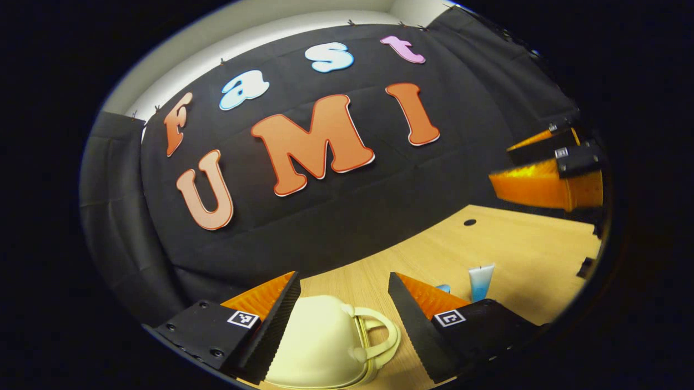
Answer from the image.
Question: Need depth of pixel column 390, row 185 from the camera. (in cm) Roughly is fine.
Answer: 65 centimeters.

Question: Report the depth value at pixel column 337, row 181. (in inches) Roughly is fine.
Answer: 24 inches.

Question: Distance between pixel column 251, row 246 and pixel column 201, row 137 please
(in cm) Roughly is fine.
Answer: 54 centimeters.

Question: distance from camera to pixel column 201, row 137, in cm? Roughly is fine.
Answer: 49 centimeters.

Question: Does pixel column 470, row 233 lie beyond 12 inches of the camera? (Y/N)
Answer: Y.

